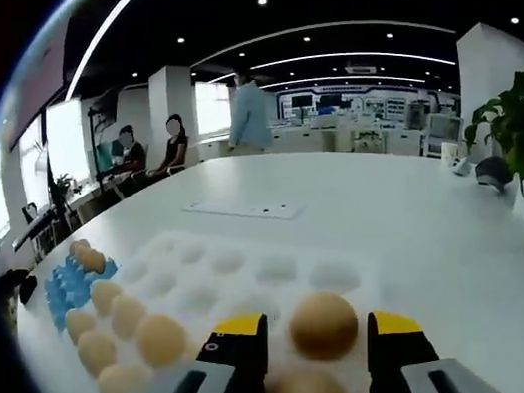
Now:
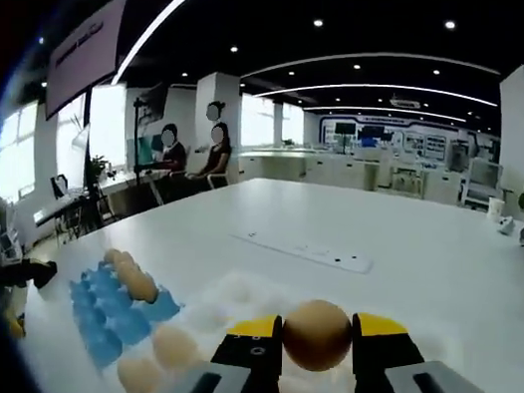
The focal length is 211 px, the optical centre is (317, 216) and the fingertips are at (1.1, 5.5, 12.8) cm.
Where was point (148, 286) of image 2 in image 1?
[98, 260]
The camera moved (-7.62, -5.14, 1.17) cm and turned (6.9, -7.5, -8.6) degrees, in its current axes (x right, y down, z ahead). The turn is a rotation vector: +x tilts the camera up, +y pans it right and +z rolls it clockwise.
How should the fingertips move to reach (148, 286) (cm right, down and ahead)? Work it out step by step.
Match in image 1: (98, 260)
Lens distortion: too large to triangulate
Depth ≈ 19.2 cm
Right of the camera ≈ -21.3 cm
Down from the camera ≈ 8.9 cm
Offset = (right, down, depth) − fingertips = (-21.3, 8.9, 19.2) − (1.1, 5.5, 12.8) = (-22.4, 3.4, 6.4) cm
Between the fingers? no
